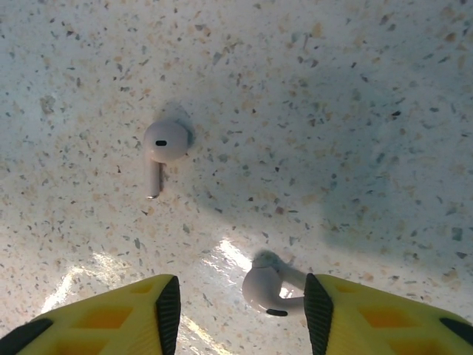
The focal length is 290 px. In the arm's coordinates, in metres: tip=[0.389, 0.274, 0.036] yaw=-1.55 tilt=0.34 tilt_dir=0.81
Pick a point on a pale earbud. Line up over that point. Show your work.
Pale earbud: pixel (261, 282)
Spot straight below the gripper: (256, 253)
Error right in the picture ≈ 0.004 m
Error up in the picture ≈ -0.008 m
Picture right, in the arm's axes = (cos(yaw), sin(yaw)) = (cos(-1.55), sin(-1.55)) = (0.021, -1.000)
Picture up, in the arm's axes = (-sin(yaw), cos(yaw)) = (1.000, 0.021)
Move = error right × picture right + error up × picture up = 0.004 × (0.021, -1.000) + (-0.008) × (1.000, 0.021) = (-0.008, -0.004) m
Goal = tip + move = (0.389, 0.274) + (-0.008, -0.004) = (0.381, 0.270) m
Length of the move = √((-0.008)² + (-0.004)²) = 0.009 m
Already lined up (within 0.02 m)? 0.009 < 0.02, so yes
